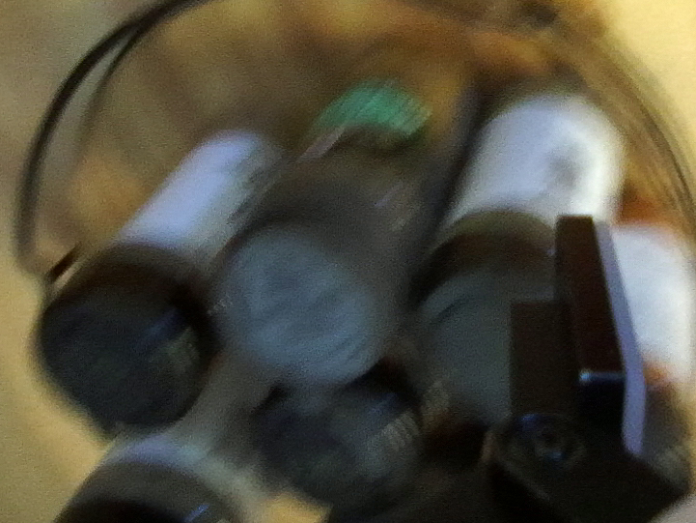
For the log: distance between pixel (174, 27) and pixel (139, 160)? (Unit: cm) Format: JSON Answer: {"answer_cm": 5.3}
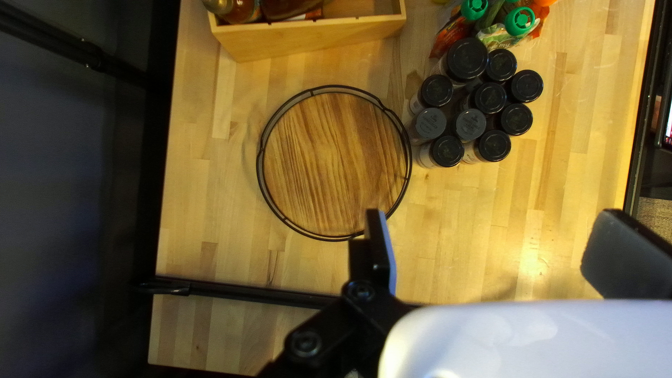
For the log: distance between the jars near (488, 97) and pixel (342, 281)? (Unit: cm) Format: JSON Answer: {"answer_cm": 36.1}
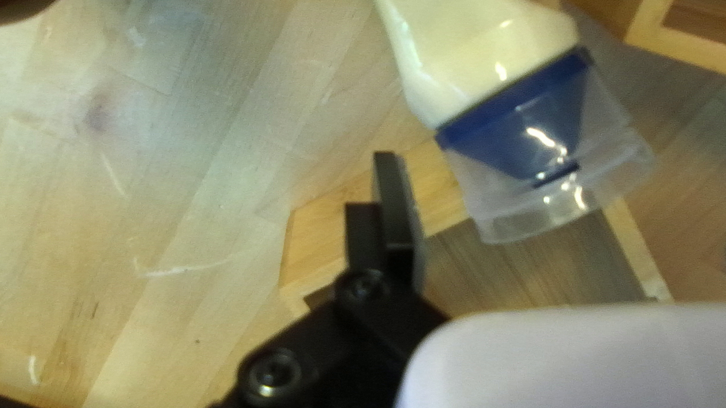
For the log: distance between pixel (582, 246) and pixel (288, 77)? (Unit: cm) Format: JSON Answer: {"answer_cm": 15.3}
